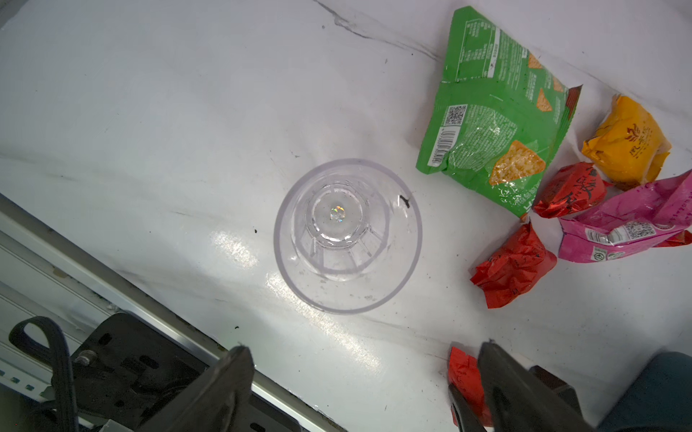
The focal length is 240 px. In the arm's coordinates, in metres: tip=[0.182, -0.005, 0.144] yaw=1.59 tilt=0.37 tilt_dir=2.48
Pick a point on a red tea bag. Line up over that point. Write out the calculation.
Red tea bag: at (520, 263)
Spot straight below the gripper: (318, 248)
Gap right in the picture: about 0.190 m
Gap up in the picture: about -0.019 m
Picture right, in the arm's axes = (cos(yaw), sin(yaw)) = (cos(1.59), sin(1.59)) = (-0.019, 1.000)
Picture up, in the arm's axes = (-sin(yaw), cos(yaw)) = (-1.000, -0.019)
Move = gap right * picture right + gap up * picture up = 0.190 * (-0.019, 1.000) + (-0.019) * (-1.000, -0.019) = (0.015, 0.190) m
Goal = tip + move = (0.182, -0.005) + (0.015, 0.190) = (0.197, 0.185) m
Distance to move = sqrt(0.015^2 + 0.190^2) = 0.191 m
Lined up to begin with (within 0.02 m)? 0.191 >= 0.02, so no
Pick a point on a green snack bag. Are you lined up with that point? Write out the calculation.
Green snack bag: at (503, 111)
Spot straight below the gripper: (318, 248)
Gap right in the picture: about 0.140 m
Gap up in the picture: about 0.106 m
Picture right, in the arm's axes = (cos(yaw), sin(yaw)) = (cos(1.59), sin(1.59)) = (-0.019, 1.000)
Picture up, in the arm's axes = (-sin(yaw), cos(yaw)) = (-1.000, -0.019)
Move = gap right * picture right + gap up * picture up = 0.140 * (-0.019, 1.000) + 0.106 * (-1.000, -0.019) = (-0.109, 0.138) m
Goal = tip + move = (0.182, -0.005) + (-0.109, 0.138) = (0.073, 0.133) m
Distance to move = sqrt((-0.109)^2 + 0.138^2) = 0.176 m
Lined up (within 0.02 m)? 0.176 >= 0.02, so no
